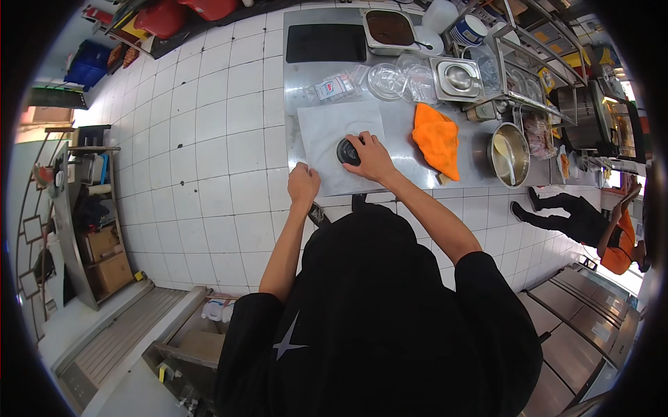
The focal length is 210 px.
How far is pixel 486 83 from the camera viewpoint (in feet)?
1.56

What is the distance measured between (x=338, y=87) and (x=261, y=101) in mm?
1079

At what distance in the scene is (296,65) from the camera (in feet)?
1.82

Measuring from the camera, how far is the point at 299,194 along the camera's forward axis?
51.8cm

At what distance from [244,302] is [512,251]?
2394 millimetres

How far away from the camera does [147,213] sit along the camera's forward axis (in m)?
1.50

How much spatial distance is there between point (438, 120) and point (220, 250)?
1.70 m

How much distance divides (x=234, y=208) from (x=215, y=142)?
1.788ft

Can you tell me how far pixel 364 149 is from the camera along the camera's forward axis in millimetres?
529

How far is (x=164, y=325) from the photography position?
0.94m

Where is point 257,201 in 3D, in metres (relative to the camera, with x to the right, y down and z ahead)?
(-0.555, -0.091, 1.498)

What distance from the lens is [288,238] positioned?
47.4cm

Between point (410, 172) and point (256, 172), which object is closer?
point (410, 172)

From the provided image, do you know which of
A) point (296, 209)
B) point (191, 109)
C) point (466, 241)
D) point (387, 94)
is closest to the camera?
point (466, 241)

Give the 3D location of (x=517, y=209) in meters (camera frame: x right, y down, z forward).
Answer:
(1.811, -0.044, 1.512)

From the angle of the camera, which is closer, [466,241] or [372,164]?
[466,241]

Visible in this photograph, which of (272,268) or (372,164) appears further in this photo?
(372,164)

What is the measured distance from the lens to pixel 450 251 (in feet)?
1.31

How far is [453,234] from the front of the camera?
396 mm

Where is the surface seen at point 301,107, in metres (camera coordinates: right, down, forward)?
(-0.094, -0.313, 0.566)

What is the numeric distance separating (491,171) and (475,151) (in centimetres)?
11.2

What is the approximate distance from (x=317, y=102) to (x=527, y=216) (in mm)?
2248

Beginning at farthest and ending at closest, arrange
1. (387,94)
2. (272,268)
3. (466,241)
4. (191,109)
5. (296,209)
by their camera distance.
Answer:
1. (191,109)
2. (387,94)
3. (296,209)
4. (272,268)
5. (466,241)
